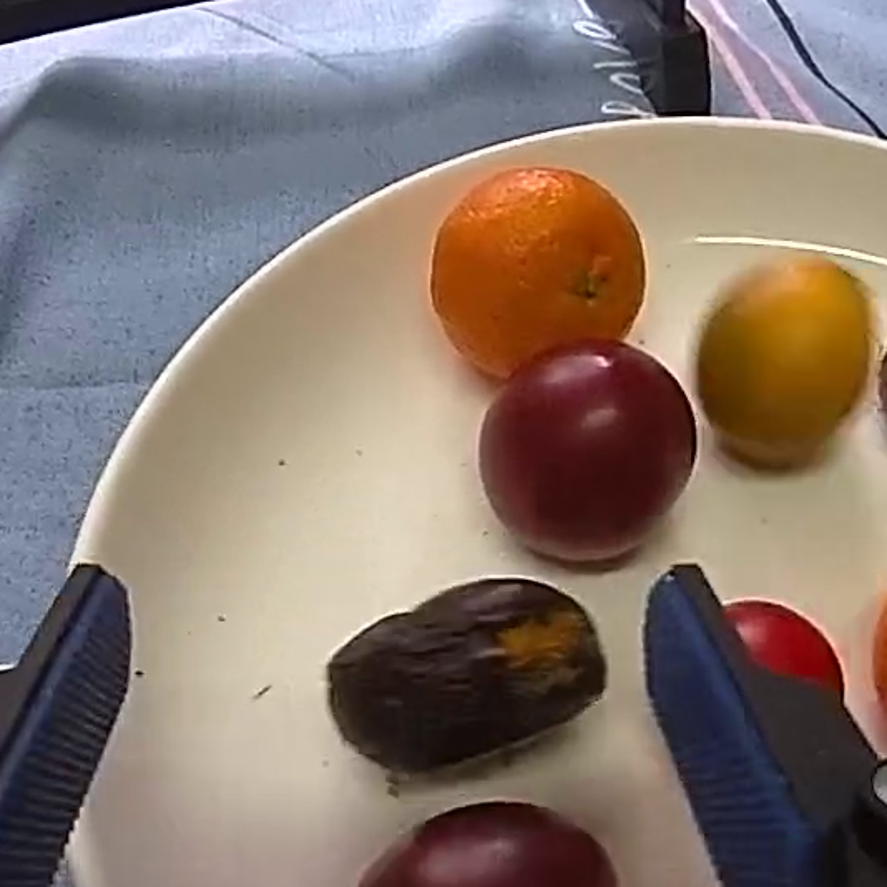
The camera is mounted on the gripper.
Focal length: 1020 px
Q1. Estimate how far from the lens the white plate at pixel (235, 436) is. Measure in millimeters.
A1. ~200 mm

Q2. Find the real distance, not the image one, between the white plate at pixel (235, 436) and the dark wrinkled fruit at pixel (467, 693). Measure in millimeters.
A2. ~77 mm

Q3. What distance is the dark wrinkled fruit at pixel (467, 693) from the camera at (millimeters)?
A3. ~146 mm

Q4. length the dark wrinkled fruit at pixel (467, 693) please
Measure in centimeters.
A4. ~4.4 cm

